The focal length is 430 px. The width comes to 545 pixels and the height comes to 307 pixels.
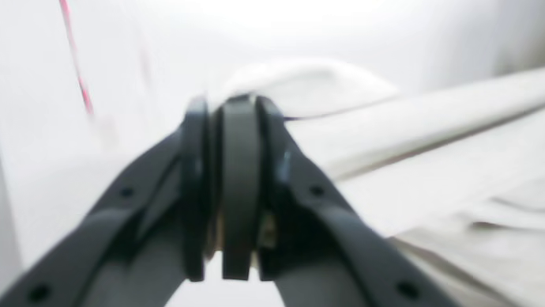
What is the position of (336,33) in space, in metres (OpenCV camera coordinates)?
(0.045, -0.086, 0.314)

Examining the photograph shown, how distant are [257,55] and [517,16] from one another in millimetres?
174

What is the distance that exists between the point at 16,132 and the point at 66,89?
0.100 meters

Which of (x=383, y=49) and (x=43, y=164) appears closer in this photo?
(x=383, y=49)

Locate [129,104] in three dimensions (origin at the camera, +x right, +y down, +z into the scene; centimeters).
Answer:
(-13.7, -4.7, 39.9)

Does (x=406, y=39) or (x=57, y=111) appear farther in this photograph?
(x=57, y=111)

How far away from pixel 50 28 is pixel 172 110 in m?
0.209

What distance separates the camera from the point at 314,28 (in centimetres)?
32.2

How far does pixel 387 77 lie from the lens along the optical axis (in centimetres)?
29.7

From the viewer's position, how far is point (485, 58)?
271 millimetres

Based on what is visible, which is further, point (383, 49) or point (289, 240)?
point (383, 49)

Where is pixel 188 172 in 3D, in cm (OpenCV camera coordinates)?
(-1.8, 0.4, 9.1)

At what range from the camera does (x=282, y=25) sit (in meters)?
0.335

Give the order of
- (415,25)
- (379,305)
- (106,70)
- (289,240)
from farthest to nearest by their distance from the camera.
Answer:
(106,70), (415,25), (289,240), (379,305)

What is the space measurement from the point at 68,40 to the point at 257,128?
1.376ft

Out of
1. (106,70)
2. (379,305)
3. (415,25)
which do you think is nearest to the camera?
(379,305)

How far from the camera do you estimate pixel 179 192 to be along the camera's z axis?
0.290 feet

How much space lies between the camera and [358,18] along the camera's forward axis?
30.7 cm

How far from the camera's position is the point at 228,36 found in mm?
357

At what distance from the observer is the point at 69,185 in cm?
42.6

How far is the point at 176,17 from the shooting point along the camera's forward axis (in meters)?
0.381

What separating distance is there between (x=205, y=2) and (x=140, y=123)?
124 millimetres
